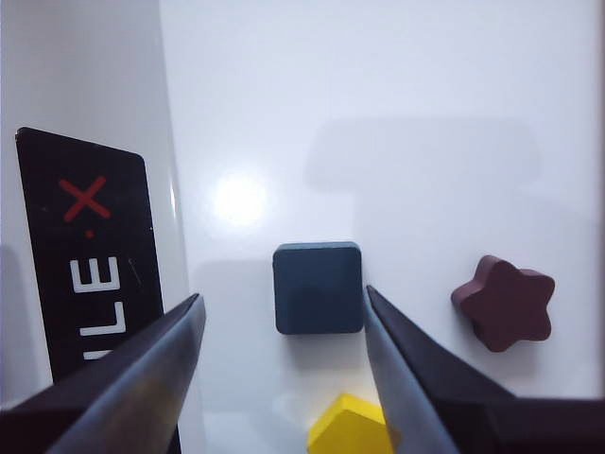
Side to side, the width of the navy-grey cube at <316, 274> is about 31 mm.
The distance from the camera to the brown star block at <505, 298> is 150 mm.
